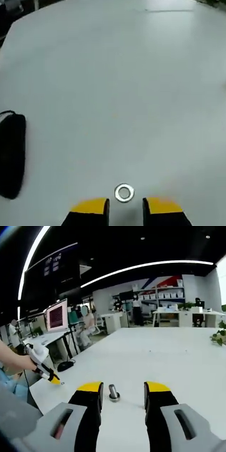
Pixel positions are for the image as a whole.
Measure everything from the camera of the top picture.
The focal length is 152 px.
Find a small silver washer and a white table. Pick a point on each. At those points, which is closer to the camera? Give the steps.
Small silver washer: at (123, 192), depth ≈ 14.4 cm
White table: at (135, 86), depth ≈ 20.9 cm
Depths: 14.4 < 20.9
Closer: small silver washer
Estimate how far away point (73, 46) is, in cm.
27.4
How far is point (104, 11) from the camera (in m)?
0.391
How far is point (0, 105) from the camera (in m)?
0.208
